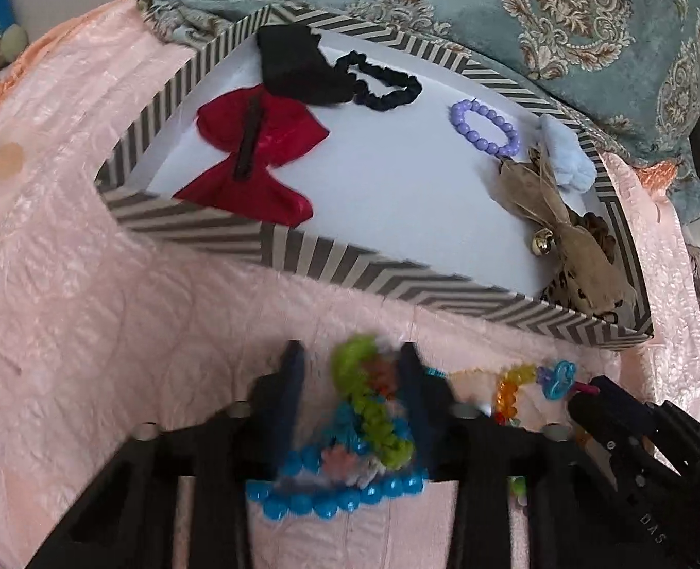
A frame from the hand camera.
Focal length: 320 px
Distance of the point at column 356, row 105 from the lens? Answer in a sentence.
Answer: The point at column 356, row 105 lies at roughly 0.195 m from the camera.
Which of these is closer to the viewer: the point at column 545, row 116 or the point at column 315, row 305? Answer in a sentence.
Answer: Of the point at column 545, row 116 and the point at column 315, row 305, the one in front from the camera's view is the point at column 315, row 305.
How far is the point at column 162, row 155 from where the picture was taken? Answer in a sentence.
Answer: Along the camera's viewing axis, the point at column 162, row 155 is 0.138 m out.
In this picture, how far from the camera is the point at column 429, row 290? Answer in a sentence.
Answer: Along the camera's viewing axis, the point at column 429, row 290 is 0.127 m out.
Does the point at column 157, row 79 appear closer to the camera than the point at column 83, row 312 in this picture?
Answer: nope
